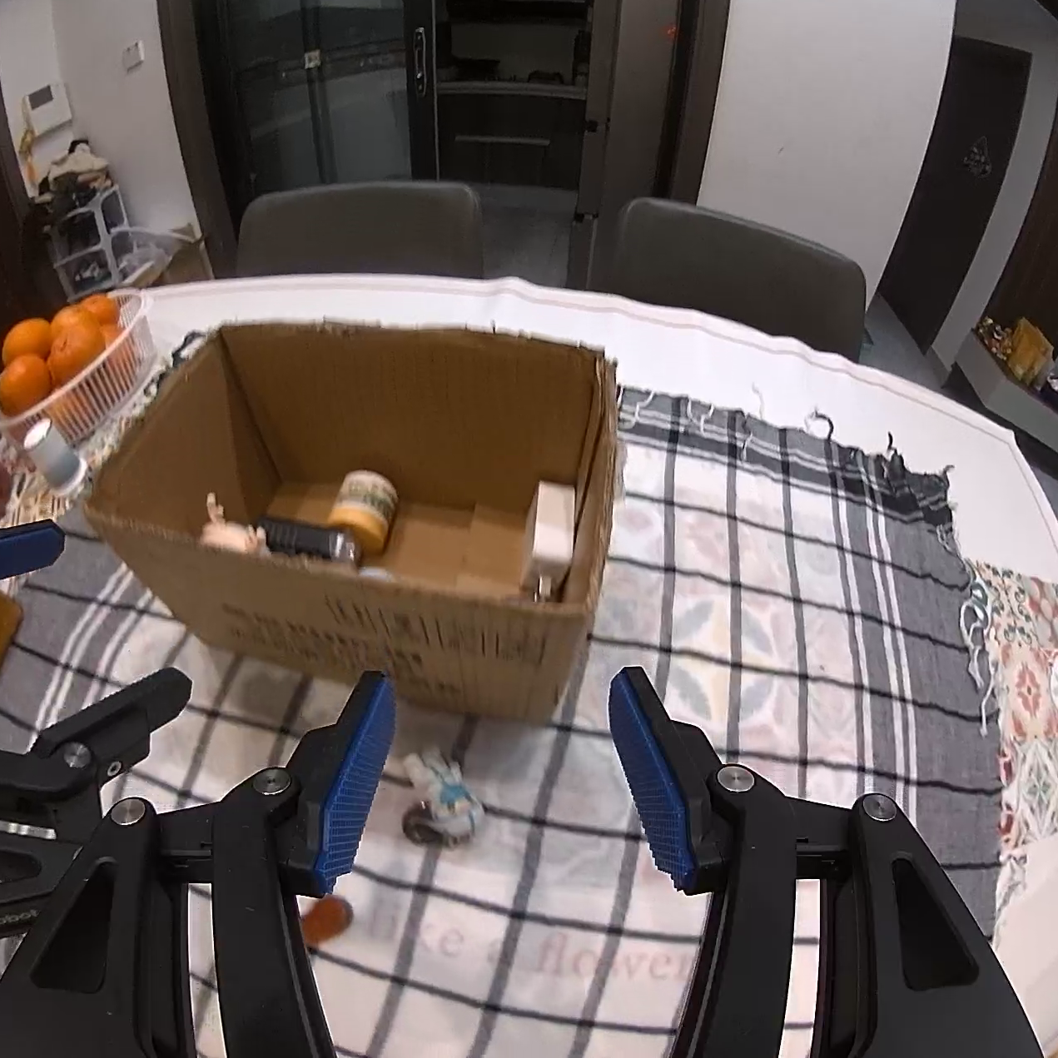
is a 0.8in opening between the fingers too small for the yellow-lidded jar? Reply YES or NO. -> YES
which way would the yellow-lidded jar have to go, left or right, to be in the middle of the frame horizontally? -> Right
Please state how far the yellow-lidded jar at (365, 504) has to travel left/right, up/down and forward/back, in directions relative to the camera, to get to the cardboard box at (466, 417). -> Right: 2.6in / up: 1.9in / back: 1.1in
